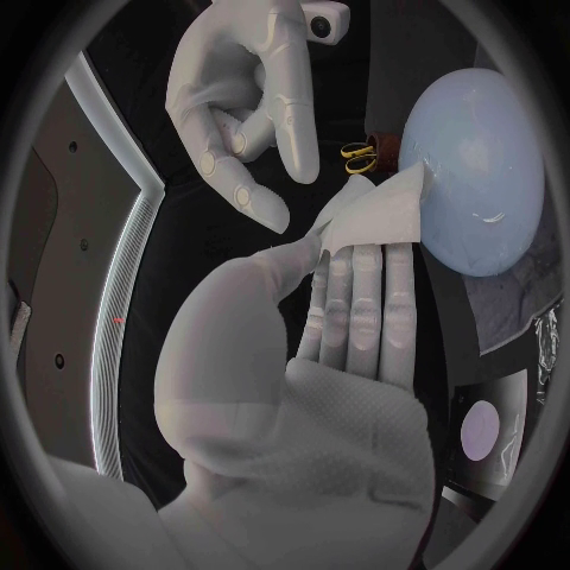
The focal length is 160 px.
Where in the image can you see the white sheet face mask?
[379,214]

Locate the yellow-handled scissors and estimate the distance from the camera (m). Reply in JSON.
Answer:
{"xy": [361, 156], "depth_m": 0.342}

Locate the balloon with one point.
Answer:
(477, 166)

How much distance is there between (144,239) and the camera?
909 millimetres

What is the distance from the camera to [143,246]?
0.90 meters

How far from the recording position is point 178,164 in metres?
0.98
